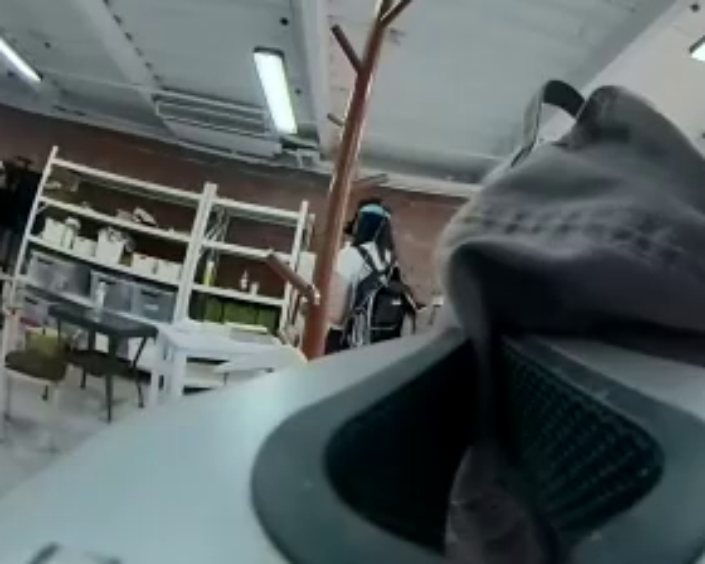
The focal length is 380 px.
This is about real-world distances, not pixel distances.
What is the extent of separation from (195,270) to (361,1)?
296.8 cm

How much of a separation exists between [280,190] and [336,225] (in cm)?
408.6

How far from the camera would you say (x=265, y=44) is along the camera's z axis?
2.662 metres

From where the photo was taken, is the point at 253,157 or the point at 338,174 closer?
the point at 338,174

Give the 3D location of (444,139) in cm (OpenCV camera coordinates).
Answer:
(91.3, -145.1, 369.4)

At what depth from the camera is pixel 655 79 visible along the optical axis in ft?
6.283

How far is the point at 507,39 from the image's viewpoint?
1.975 metres

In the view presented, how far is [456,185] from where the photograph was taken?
4.220 metres

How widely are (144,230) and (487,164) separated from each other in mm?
3709

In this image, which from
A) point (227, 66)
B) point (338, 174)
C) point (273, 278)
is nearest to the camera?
point (338, 174)

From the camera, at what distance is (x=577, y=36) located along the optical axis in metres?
1.758

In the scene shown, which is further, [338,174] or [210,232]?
[210,232]

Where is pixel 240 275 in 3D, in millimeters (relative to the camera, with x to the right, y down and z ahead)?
(-1136, -37, 4129)

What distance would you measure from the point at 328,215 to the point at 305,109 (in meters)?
3.438

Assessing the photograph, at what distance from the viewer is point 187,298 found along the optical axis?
3.899 metres

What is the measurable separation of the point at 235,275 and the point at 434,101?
8.646 feet

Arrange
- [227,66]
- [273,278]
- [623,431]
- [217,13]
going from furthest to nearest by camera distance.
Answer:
[273,278] → [227,66] → [217,13] → [623,431]

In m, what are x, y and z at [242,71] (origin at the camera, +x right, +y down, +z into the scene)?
(-1.085, -1.776, 3.156)

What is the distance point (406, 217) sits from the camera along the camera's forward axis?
4.499 meters

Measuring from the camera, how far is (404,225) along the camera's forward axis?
4494mm

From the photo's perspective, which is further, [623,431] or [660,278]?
[660,278]

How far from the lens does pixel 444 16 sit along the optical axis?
1927 millimetres

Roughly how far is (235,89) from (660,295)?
408.3 centimetres
